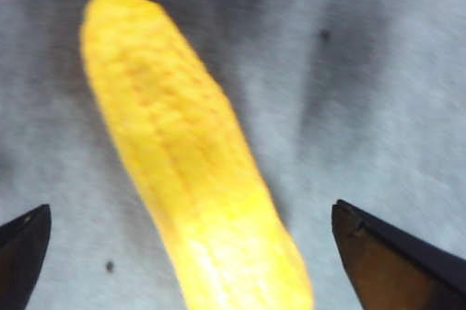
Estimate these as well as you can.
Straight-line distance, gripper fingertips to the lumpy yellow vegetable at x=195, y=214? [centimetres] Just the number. 1.1
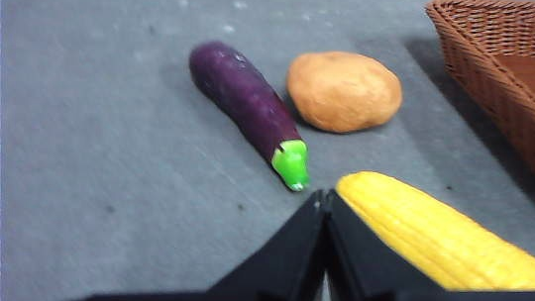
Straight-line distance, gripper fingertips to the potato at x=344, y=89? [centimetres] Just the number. 19.9
